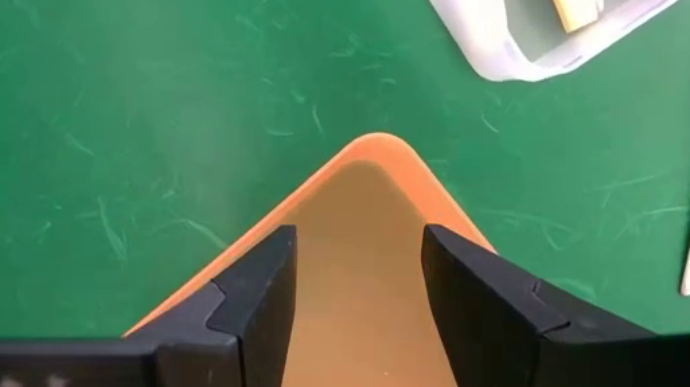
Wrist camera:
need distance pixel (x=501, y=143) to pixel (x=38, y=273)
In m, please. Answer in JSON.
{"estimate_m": 0.287}
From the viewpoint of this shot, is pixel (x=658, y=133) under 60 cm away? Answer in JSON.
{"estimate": true}
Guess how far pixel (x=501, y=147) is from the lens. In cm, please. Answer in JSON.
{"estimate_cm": 26.7}
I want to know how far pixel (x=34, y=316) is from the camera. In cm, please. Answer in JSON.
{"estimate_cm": 25.5}
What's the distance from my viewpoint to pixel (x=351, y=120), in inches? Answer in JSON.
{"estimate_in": 10.3}
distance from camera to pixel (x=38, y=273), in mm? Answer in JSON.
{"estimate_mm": 254}
